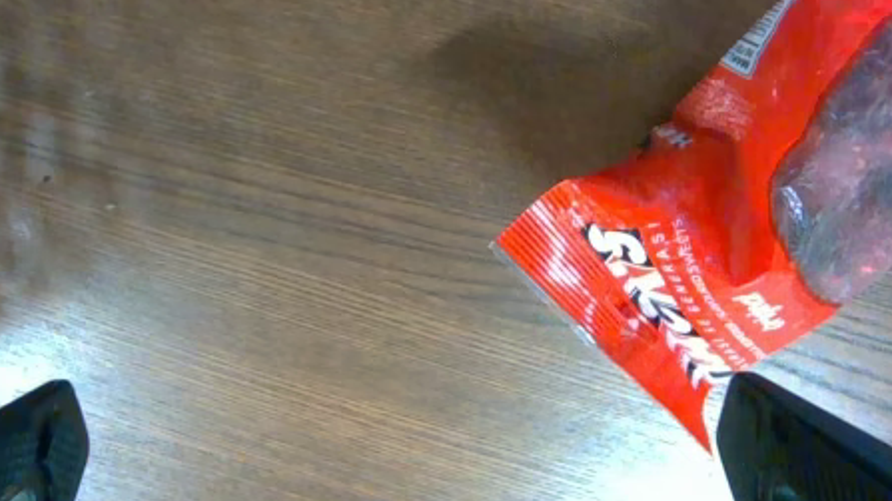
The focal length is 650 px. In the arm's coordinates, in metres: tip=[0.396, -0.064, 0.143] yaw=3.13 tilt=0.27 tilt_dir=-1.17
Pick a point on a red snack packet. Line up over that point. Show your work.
Red snack packet: pixel (699, 250)
Spot straight below the gripper: (449, 192)
Error right in the image ≈ 0.073 m
Error up in the image ≈ -0.002 m
Image right, in the arm's axes = (cos(yaw), sin(yaw)) = (cos(3.13), sin(3.13)) = (-1.000, 0.012)
Image up, in the arm's axes = (-sin(yaw), cos(yaw)) = (-0.012, -1.000)
Move = error right · image right + error up · image up = 0.073 · (-1.000, 0.012) + (-0.002) · (-0.012, -1.000) = (-0.073, 0.003) m
Target = tip + move = (0.396, -0.064) + (-0.073, 0.003) = (0.323, -0.061) m
Distance to move = √((-0.073)² + 0.003²) = 0.073 m
Lined up already (within 0.02 m)? 0.073 ≥ 0.02, so no
